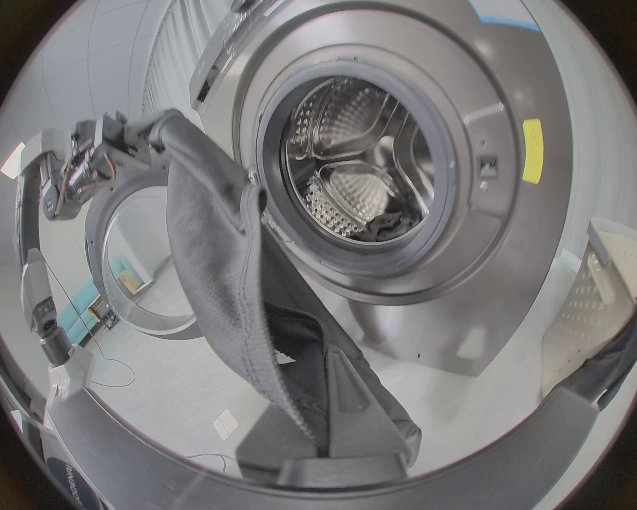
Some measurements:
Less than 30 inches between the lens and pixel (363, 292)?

Yes.

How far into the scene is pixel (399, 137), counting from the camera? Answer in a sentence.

The estimated depth of pixel (399, 137) from the camera is 13.9 inches.

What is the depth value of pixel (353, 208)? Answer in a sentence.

The estimated depth of pixel (353, 208) from the camera is 23.1 inches.

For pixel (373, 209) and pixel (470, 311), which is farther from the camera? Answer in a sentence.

Between pixel (373, 209) and pixel (470, 311), the more distant from the lens is pixel (373, 209).

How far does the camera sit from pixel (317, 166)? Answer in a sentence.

Looking through the camera, pixel (317, 166) is about 22.2 inches away.

